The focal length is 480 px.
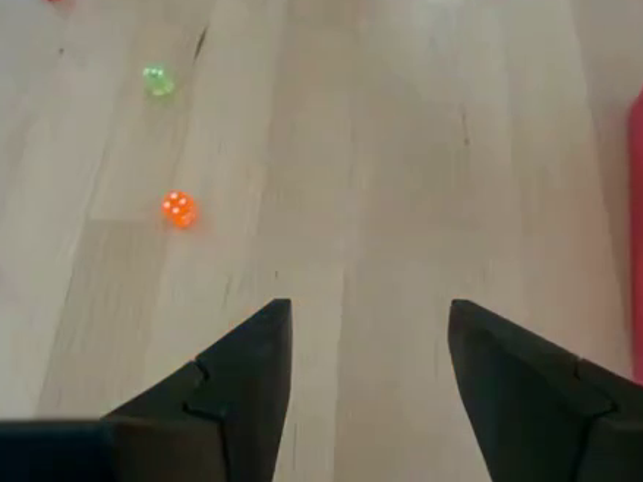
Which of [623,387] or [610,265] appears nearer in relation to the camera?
[623,387]

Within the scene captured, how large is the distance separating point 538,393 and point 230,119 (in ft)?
0.808

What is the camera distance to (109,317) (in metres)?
0.239

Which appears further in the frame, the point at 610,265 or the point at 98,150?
the point at 98,150

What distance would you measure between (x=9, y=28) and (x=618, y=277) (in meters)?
0.396

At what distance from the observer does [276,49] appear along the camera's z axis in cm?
29.8

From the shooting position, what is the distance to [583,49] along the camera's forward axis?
290 millimetres

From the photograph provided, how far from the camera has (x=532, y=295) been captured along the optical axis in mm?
236

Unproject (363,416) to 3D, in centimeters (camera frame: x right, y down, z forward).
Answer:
(2.0, 8.2, 22.0)

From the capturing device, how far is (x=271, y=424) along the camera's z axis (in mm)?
86

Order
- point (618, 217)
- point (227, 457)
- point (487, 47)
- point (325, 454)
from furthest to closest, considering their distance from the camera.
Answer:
1. point (487, 47)
2. point (618, 217)
3. point (325, 454)
4. point (227, 457)

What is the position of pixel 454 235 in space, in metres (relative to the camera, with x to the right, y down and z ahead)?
(0.070, -0.003, 0.249)

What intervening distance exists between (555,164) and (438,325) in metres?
0.115

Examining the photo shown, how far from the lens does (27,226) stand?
10.20 inches

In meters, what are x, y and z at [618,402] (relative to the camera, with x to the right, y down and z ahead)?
(0.039, 0.021, 0.061)

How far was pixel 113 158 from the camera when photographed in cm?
27.3

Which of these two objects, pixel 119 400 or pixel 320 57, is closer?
pixel 119 400

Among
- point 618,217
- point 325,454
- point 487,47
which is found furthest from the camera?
point 487,47

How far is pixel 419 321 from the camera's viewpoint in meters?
0.234

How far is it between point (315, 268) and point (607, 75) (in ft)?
0.702

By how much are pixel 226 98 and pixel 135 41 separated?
0.077m

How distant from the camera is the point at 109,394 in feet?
0.741

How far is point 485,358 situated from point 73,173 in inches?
10.13
